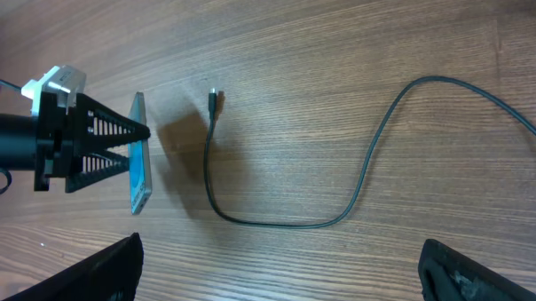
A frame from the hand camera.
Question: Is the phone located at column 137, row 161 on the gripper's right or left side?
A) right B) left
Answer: B)

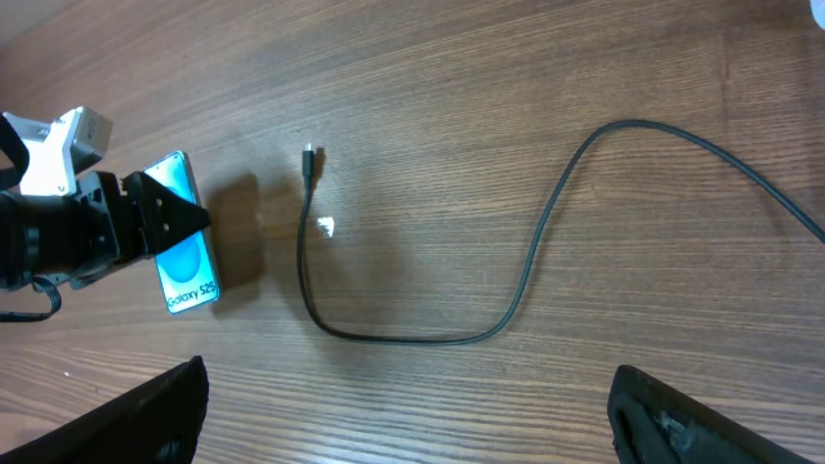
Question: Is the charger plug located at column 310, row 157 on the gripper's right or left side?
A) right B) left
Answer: B)

